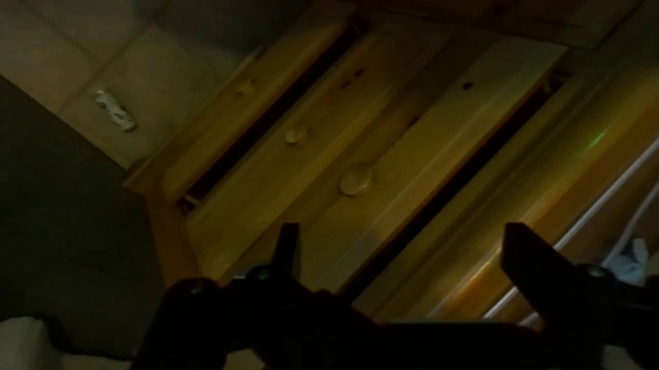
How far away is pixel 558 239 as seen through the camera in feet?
1.191

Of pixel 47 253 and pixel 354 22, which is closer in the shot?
pixel 354 22

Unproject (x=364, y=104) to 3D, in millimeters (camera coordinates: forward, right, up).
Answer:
(593, 52, 131)

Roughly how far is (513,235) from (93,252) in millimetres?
1120

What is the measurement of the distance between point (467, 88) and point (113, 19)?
2.536 ft

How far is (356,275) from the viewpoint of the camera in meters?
0.417

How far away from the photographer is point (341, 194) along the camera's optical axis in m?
0.475

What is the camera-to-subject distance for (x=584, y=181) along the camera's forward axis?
33.5 cm

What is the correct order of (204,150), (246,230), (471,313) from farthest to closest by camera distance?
(204,150) > (246,230) > (471,313)

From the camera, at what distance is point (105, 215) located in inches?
38.55

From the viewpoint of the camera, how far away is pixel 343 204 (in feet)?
1.531

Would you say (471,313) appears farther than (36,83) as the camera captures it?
No

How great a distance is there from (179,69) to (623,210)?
0.917 m

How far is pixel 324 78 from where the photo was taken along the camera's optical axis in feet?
2.339

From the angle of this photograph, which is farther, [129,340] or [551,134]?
[129,340]

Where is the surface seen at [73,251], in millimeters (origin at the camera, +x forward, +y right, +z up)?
(983, -669, -167)

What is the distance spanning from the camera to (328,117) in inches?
24.58

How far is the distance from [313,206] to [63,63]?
0.697 m

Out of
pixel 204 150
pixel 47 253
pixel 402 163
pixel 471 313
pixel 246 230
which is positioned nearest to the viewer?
pixel 471 313

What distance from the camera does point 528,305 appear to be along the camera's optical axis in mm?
405

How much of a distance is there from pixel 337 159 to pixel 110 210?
0.726 metres

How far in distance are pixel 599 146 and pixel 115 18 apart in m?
0.922

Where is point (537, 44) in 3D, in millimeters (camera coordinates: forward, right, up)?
(439, 239, 167)
